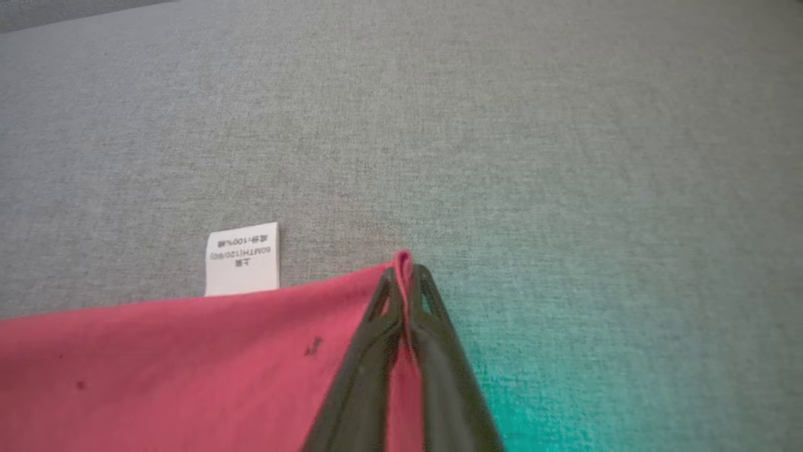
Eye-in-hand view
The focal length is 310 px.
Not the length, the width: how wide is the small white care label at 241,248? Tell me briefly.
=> The small white care label at 241,248 is roughly 0.027 metres across.
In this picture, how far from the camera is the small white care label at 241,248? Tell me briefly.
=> The depth of the small white care label at 241,248 is 0.114 metres.
